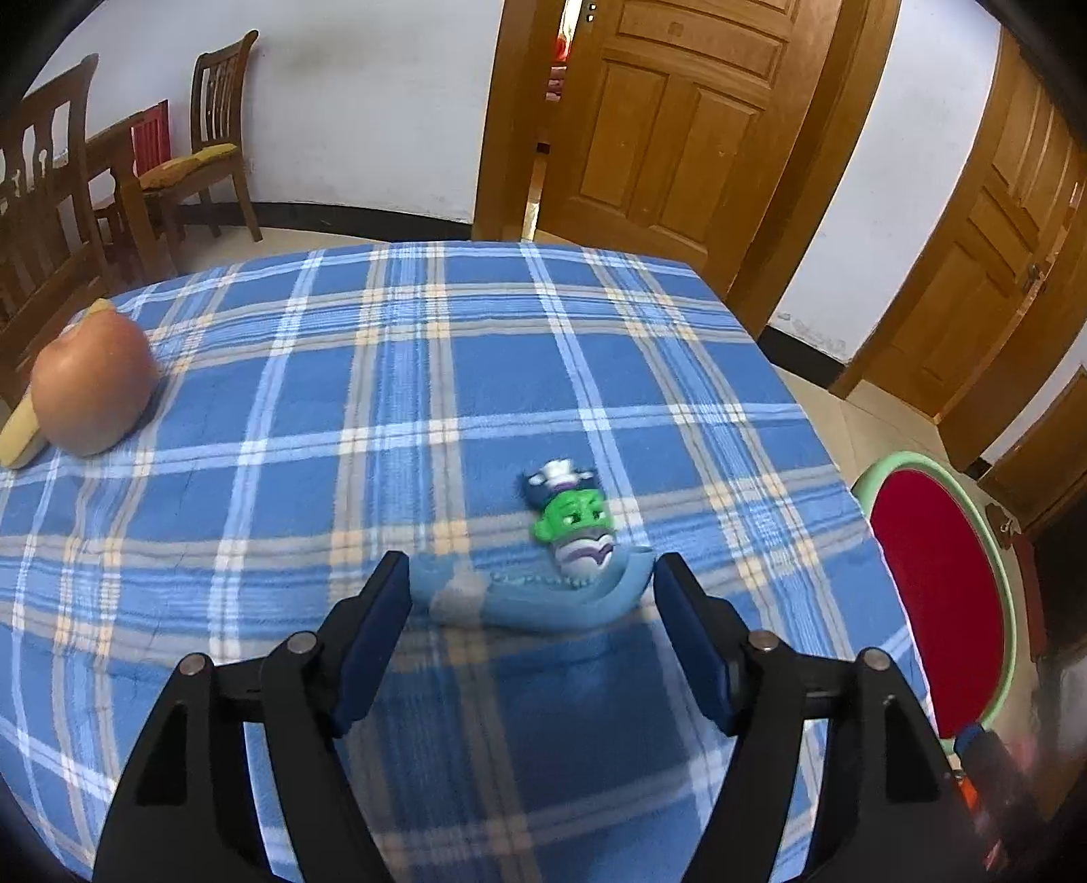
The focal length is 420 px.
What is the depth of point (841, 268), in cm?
91.2
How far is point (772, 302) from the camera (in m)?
1.082
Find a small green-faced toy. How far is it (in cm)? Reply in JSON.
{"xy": [575, 522], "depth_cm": 13.5}
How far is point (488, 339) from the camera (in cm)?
20.8
